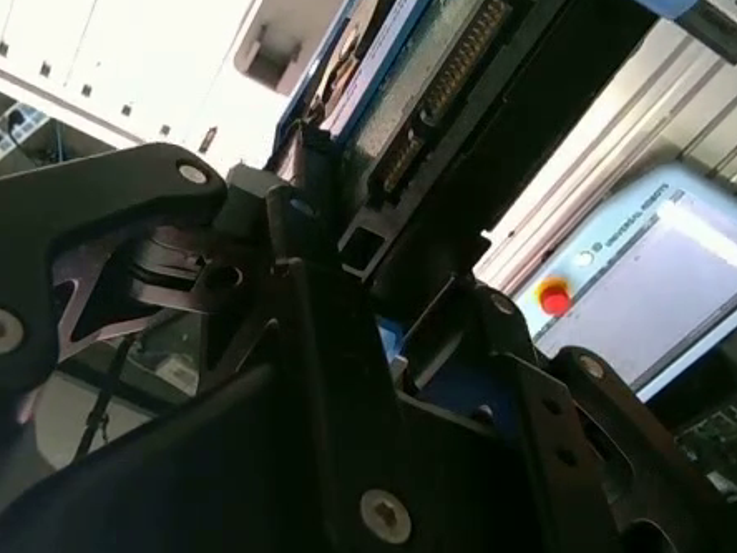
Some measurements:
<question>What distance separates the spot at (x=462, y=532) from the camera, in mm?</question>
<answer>approx. 78 millimetres</answer>
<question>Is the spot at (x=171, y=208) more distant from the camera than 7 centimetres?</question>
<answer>yes</answer>
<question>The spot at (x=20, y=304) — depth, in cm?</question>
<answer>approx. 7.0 centimetres</answer>
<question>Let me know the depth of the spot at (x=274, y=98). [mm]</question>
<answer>approx. 598 millimetres</answer>
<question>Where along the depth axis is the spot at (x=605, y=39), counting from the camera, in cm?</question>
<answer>approx. 10.4 centimetres</answer>
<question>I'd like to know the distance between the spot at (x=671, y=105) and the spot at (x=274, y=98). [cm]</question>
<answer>approx. 36.4 centimetres</answer>
